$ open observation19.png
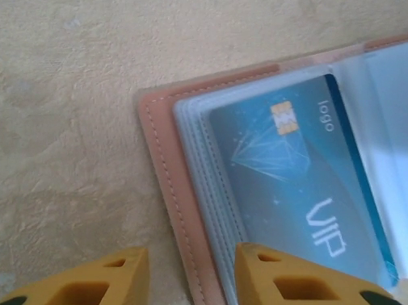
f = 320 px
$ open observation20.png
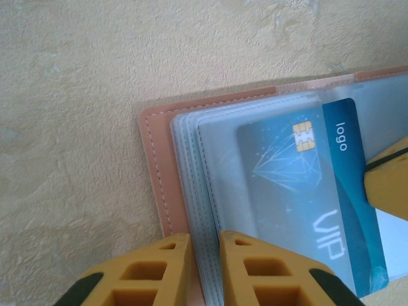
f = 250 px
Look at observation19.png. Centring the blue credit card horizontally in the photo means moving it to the left.
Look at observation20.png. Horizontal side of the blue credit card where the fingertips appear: left
